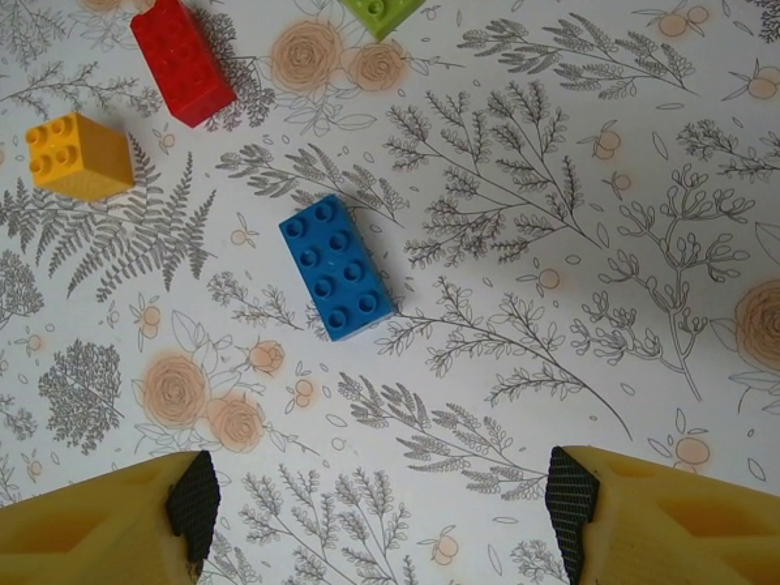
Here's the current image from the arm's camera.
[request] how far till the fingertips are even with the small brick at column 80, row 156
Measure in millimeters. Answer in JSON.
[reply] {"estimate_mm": 190}
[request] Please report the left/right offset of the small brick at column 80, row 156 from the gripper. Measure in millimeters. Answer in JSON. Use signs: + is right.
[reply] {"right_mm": -150}
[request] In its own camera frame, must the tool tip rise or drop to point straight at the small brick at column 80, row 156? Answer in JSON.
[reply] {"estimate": "up"}
